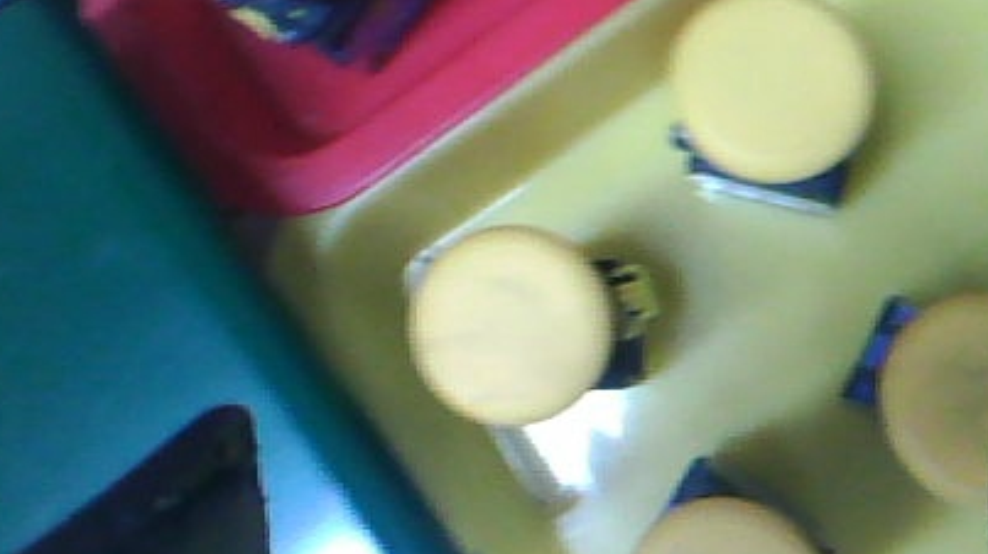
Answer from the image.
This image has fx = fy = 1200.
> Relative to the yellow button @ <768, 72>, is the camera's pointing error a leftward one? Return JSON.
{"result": "yes"}
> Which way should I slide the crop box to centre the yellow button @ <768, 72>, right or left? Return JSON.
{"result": "right"}
